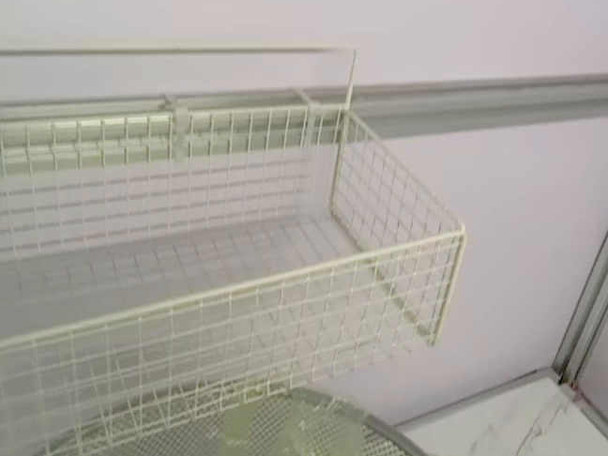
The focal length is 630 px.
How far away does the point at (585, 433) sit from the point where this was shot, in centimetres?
75.5 centimetres
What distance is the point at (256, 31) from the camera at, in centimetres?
41.6 centimetres
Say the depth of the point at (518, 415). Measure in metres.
0.767 metres
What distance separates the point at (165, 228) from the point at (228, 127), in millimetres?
87 millimetres
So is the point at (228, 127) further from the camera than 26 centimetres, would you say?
yes
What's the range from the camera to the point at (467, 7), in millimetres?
478 millimetres
